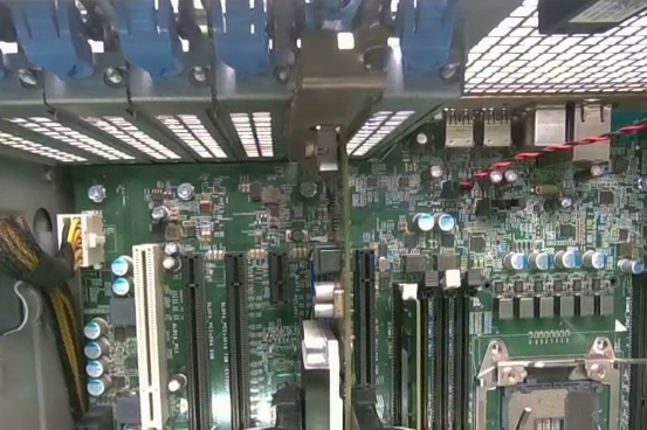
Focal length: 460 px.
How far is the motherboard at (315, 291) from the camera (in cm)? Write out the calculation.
Actual span ≈ 28.0 cm
Edges: (82, 278), (634, 310)
Apparent span = √((634 − 82)² + (310 − 278)²) = 553 px
Distance = focal length × actual span / apparent span = 460 × 28.0 / 553 = 23.3 cm
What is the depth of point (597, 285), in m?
0.233
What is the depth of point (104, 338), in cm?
22.2
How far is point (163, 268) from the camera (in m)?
0.221
